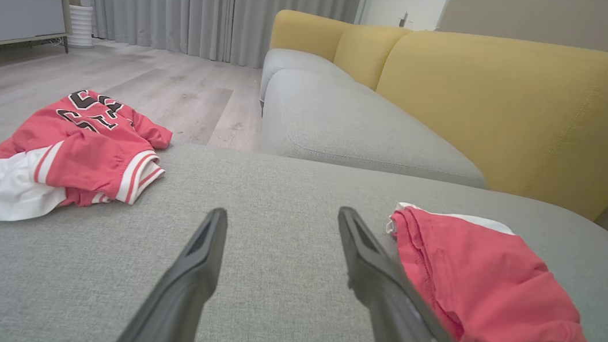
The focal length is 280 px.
the surface at x=563, y=212 distance to camera = 565 mm
depth at the garment at pixel x=488, y=287 = 236 mm
camera-to-surface at x=135, y=287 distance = 193 mm
distance from camera to the surface at x=71, y=84 = 1666 mm
the surface at x=460, y=198 range from camera = 467 mm
camera range to the surface at x=87, y=282 = 187 mm
the surface at x=44, y=208 z-depth = 226 mm
estimated 3D distance, the surface at x=563, y=212 to the garment at pixel x=488, y=287 = 483 mm
